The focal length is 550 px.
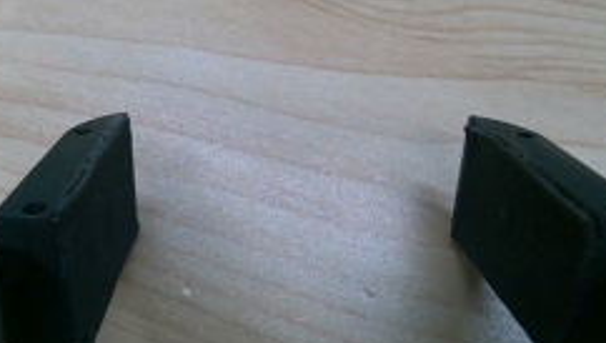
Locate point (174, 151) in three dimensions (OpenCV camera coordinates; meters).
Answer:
(-0.027, -0.004, 0.112)

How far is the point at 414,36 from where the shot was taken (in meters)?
0.130

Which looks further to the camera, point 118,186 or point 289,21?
point 289,21

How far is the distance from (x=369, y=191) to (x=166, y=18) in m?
0.063

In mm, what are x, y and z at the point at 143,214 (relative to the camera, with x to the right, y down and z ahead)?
(-31, 8, 106)

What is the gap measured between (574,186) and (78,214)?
0.063 m

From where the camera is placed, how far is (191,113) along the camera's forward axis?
0.116 meters

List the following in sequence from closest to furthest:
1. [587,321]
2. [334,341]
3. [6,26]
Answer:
[587,321], [334,341], [6,26]

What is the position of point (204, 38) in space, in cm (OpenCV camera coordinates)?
(-2.3, -3.1, 12.5)

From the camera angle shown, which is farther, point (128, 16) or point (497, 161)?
point (128, 16)

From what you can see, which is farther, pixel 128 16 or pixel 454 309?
pixel 128 16

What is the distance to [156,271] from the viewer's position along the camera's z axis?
10.1 cm

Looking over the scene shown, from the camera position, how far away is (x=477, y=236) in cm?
8.9

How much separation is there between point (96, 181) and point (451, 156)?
0.074 m

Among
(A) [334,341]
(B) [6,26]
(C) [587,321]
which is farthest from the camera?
(B) [6,26]

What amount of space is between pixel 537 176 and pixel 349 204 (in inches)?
1.67

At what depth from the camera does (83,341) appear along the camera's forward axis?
2.75 inches

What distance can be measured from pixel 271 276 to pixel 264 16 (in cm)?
6.3

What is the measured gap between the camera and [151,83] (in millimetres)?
118

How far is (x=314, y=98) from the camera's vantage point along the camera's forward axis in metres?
0.121

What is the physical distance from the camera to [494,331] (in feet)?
0.339

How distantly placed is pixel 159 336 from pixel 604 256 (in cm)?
7.0

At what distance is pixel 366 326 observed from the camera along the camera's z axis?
101 mm
